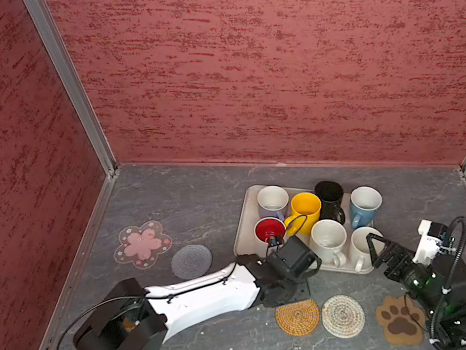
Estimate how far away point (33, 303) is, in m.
0.899
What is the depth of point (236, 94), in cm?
105.7
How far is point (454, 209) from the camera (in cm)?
113.0
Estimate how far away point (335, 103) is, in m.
1.077
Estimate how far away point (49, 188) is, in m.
0.950
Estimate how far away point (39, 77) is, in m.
0.907
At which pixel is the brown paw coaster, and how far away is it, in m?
(401, 321), 0.905 m
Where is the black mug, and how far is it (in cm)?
(329, 192), 103.8 cm
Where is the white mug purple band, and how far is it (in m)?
(272, 201), 1.096 m
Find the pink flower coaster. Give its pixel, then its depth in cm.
(140, 246), 104.9 cm
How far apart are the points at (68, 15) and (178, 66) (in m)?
0.272
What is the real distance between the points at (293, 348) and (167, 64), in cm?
78.0
